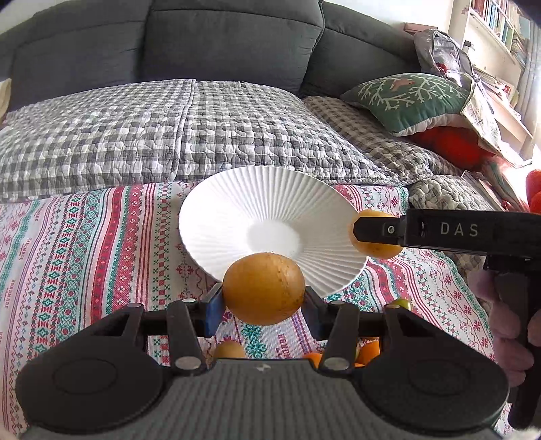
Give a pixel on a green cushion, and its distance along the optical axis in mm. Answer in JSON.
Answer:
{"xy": [406, 98], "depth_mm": 466}

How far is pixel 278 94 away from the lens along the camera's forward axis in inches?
26.49

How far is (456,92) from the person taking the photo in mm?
421

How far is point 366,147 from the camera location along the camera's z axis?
51.2 centimetres

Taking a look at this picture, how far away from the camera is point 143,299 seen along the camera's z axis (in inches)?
8.48

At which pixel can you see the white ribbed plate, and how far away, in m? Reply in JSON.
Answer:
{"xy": [237, 210], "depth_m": 0.313}

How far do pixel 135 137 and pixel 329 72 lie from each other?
0.725 m

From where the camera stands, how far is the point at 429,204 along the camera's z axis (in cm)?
38.3

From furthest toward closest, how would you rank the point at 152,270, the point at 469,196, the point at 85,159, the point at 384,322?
the point at 469,196 → the point at 85,159 → the point at 152,270 → the point at 384,322

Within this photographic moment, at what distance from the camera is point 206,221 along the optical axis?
27.7 centimetres

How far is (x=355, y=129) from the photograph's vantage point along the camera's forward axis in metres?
0.575

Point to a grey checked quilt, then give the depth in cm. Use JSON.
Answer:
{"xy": [169, 135], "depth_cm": 34.3}

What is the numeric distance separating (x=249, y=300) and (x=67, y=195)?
13.60 inches

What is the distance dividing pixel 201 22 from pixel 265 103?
0.411 meters

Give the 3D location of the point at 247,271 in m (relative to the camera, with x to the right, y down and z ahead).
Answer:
(-0.008, 0.021, 0.128)

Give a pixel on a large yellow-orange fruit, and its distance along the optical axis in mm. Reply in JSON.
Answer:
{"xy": [264, 288], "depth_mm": 124}

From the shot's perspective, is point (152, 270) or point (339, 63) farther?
point (339, 63)

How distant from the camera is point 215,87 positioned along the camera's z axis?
63.8 centimetres

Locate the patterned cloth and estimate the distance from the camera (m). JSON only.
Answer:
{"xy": [101, 254], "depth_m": 0.239}

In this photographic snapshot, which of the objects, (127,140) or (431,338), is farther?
(127,140)

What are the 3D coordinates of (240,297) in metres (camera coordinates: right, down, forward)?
(-0.012, 0.034, 0.127)

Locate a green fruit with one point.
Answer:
(402,303)

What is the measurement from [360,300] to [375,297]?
0.021 m
